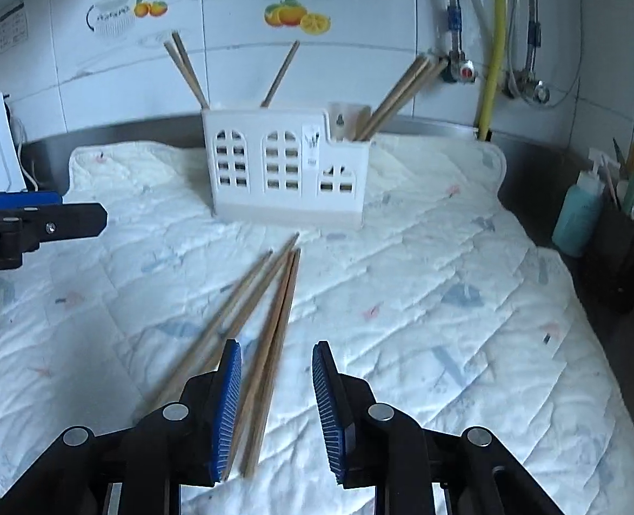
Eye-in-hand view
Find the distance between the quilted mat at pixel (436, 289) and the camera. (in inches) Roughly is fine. 12 inches.
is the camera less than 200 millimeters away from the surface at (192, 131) nope
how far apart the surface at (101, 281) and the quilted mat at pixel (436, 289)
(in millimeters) roughly 343 millimeters
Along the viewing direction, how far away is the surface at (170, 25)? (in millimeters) The surface at (170, 25) sits about 405 millimeters away.
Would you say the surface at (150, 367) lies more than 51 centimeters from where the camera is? nope
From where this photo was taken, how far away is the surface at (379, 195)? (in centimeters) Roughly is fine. That's 49 centimeters.
